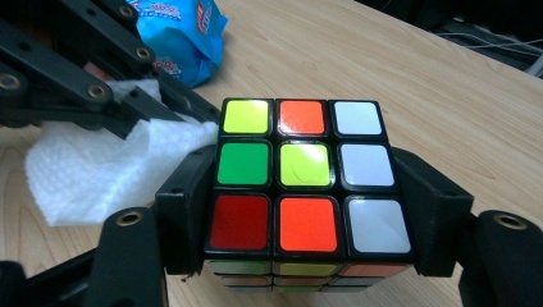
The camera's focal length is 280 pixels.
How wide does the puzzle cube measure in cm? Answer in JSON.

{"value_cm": 5.6}

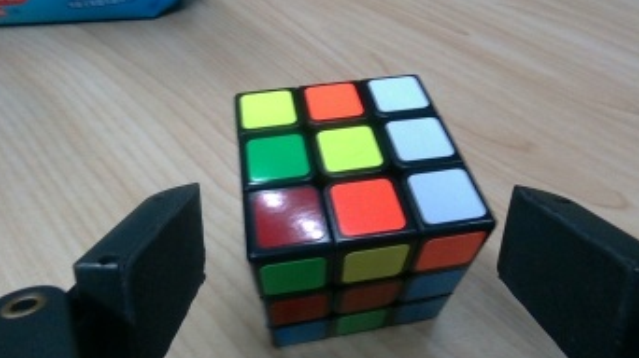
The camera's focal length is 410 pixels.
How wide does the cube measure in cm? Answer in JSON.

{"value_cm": 5.1}

